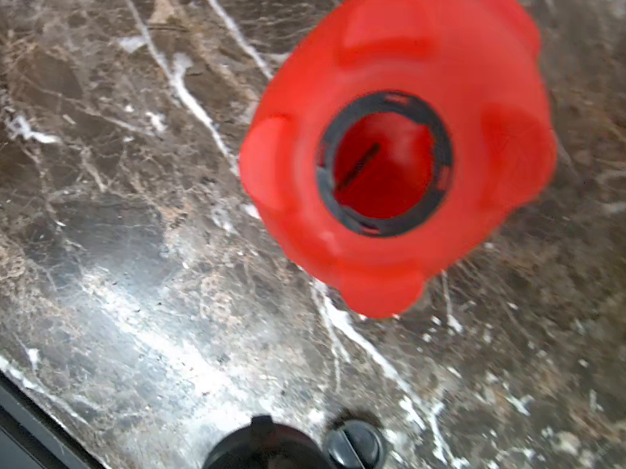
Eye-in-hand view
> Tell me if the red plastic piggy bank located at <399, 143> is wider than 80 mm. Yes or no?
Yes.
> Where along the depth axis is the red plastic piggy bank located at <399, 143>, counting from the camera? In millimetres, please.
About 143 mm.
